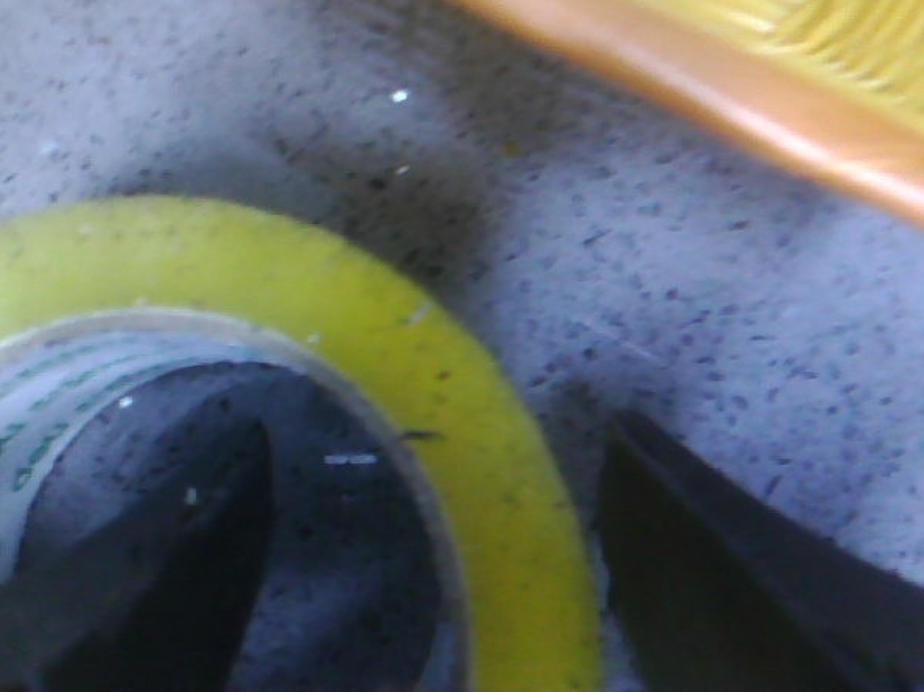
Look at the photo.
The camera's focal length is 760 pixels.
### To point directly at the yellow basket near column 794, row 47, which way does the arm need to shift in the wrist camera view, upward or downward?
up

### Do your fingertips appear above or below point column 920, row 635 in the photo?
above

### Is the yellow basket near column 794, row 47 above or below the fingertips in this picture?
above

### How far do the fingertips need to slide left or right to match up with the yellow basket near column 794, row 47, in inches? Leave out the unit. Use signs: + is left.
-1.6

